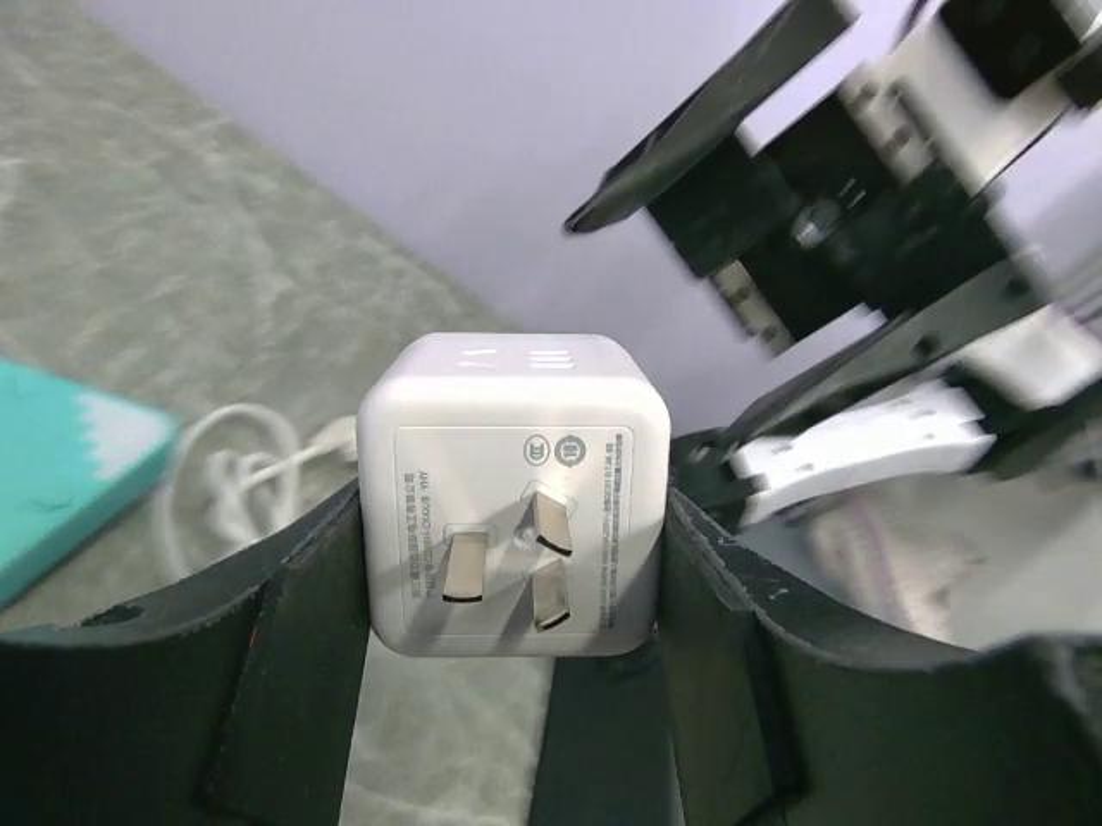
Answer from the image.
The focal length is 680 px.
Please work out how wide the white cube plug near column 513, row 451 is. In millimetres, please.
About 54 mm
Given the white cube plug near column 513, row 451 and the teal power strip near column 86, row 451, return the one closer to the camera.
The white cube plug
